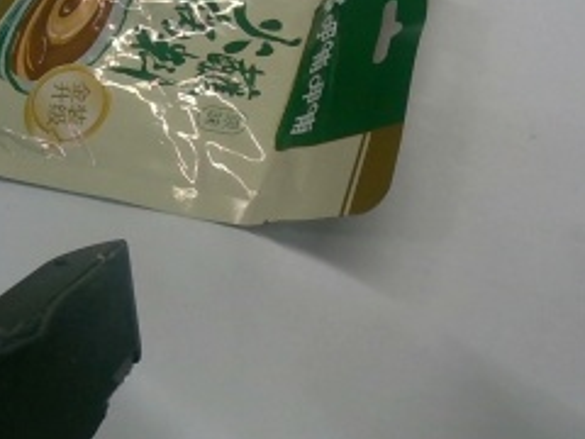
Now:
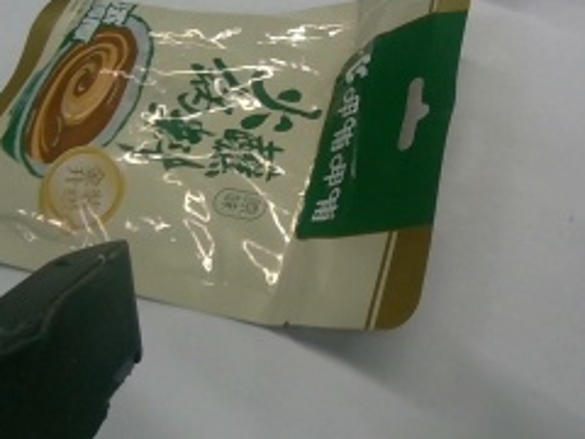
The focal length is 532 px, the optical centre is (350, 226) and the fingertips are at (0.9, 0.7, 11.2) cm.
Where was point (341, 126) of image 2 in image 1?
[319, 50]
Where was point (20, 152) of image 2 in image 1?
[5, 70]
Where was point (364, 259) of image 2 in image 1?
[339, 159]
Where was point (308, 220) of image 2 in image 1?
[287, 134]
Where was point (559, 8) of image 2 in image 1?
out of view
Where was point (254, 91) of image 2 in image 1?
[237, 19]
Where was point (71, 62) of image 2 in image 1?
out of view
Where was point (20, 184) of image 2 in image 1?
[6, 99]
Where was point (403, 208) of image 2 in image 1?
[376, 112]
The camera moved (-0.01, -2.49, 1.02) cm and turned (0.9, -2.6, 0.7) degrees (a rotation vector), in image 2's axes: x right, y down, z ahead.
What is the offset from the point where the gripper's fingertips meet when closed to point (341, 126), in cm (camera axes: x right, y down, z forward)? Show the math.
Same point in image 1: (319, 50)
Lens distortion: small
With the camera's turn undone = (319, 50) rotated by (-0.9, 2.6, -0.7) degrees = (341, 60)
Shift in y = 60 - 126 = -66 px
Pixels from centre = 60 - 226 = -166 px
Depth = (focal length * move down - pixels from centre * move ahead) / shift = (532 * (-2.49) - (-166) * 1.02) / (-66) = (-1324.68 - (-169.32)) / (-66) = -1155.36 / (-66) = 17.5 cm
Right of the camera = (x - centre x) * depth / focal length = (341 - 350) * 17.5 / 532 = -0.3 cm
Down from the camera = (y - centre y) * depth / focal length = (126 - 226) * 17.5 / 532 = -3.3 cm
From the fingertips = (right, down, depth) - fingertips = (-0.3, -3.3, 17.5) - (0.9, 0.7, 11.2) = (-1.2, -4.0, 6.3) cm
Between the fingers? no
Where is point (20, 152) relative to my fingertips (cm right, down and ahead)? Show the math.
Same point in image 1: (5, 70)
Lens distortion: small
With the camera's turn undone = (5, 70) rotated by (-0.9, 2.6, -0.7) degrees = (38, 87)
Shift in y = 87 - 152 = -65 px
Pixels from centre = 87 - 226 = -139 px
Depth = (focal length * move down - pixels from centre * move ahead) / shift = (532 * (-2.49) - (-139) * 1.02) / (-65) = (-1324.68 - (-141.78)) / (-65) = -1182.9 / (-65) = 18.2 cm
Right of the camera = (x - centre x) * depth / focal length = (20 - 350) * 18.2 / 532 = -11.3 cm
Down from the camera = (y - centre y) * depth / focal length = (152 - 226) * 18.2 / 532 = -2.5 cm
From the fingertips = (right, down, depth) - fingertips = (-11.3, -2.5, 18.2) - (0.9, 0.7, 11.2) = (-12.2, -3.2, 7.0) cm
Between the fingers? no
